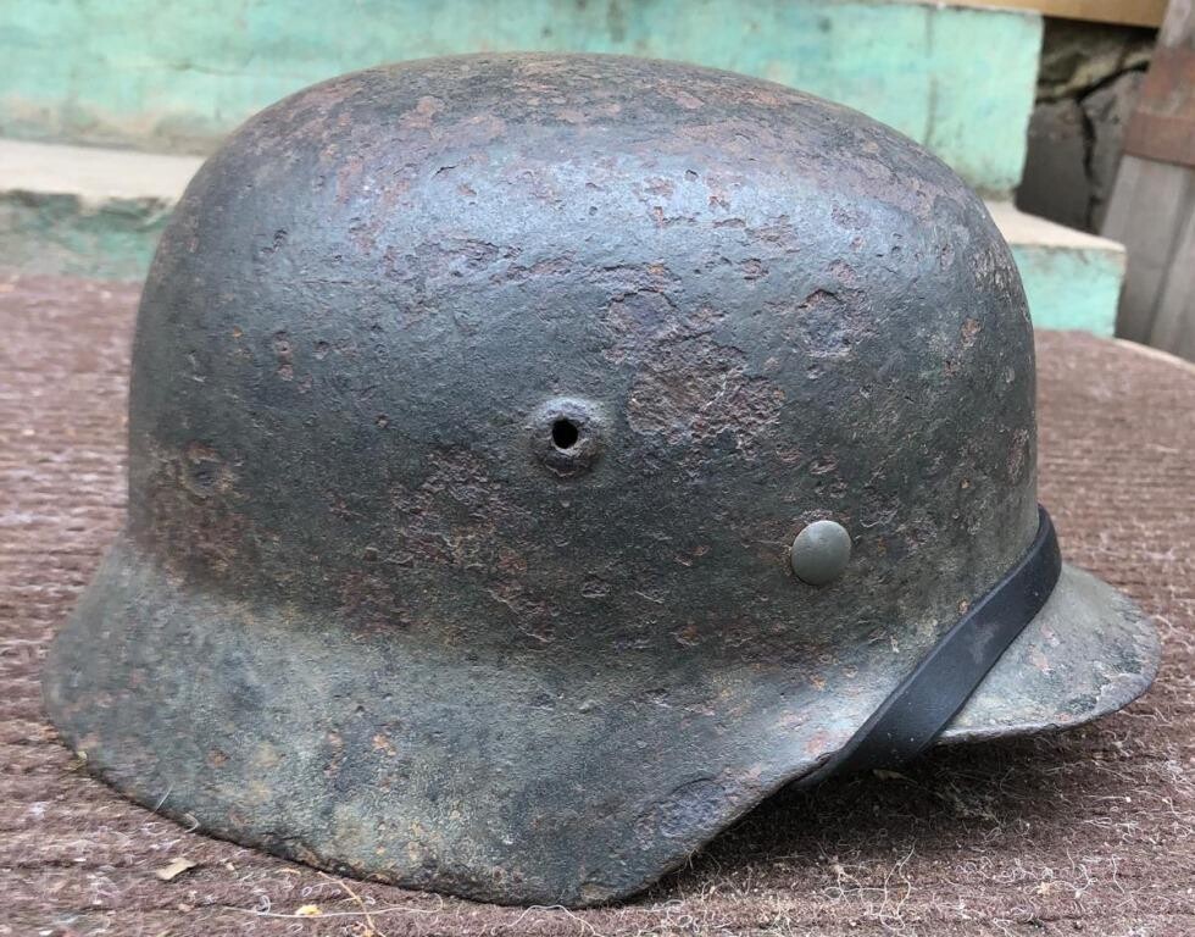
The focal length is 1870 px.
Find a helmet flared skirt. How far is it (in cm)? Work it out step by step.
Position in the image: (496, 731)
Opposite edges: (61, 731), (1154, 671)
Span in the image = sqrt((1154 - 61)**2 + (731 - 671)**2) = 1095 px
Actual span ~ 27.6 cm
Distance from the camera = focal length * actual span / span in the image = 1870 * 27.6 / 1095 = 47.1 cm
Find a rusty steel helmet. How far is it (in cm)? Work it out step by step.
Position in the image: (566, 482)
Opposite edges: (114, 550), (1027, 414)
Span in the image = sqrt((1027 - 114)**2 + (550 - 414)**2) = 923 px
Actual span ~ 23.2 cm
Distance from the camera = focal length * actual span / span in the image = 1870 * 23.2 / 923 = 47.0 cm
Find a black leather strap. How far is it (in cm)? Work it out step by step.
Position in the image: (952, 665)
Opposite edges: (809, 785), (1057, 541)
Span in the image = sqrt((1057 - 809)**2 + (785 - 541)**2) = 348 px
Actual span ~ 8.9 cm
Distance from the camera = focal length * actual span / span in the image = 1870 * 8.9 / 348 = 47.8 cm
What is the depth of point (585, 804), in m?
0.465
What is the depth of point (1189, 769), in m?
0.546
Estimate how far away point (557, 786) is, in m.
0.467
